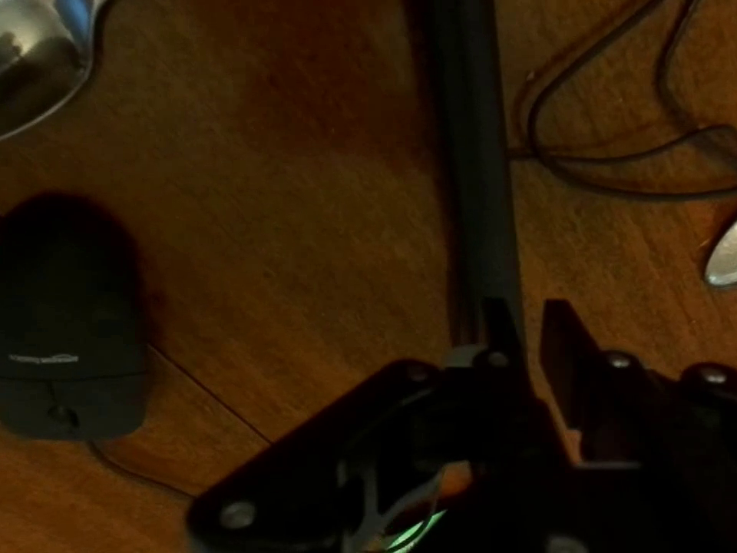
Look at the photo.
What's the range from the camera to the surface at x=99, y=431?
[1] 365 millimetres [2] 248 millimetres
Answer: [2]
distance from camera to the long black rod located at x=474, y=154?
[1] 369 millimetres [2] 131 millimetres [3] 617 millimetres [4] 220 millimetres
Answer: [4]
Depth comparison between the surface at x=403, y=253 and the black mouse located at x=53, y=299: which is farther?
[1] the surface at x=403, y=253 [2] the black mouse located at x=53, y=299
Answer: [1]
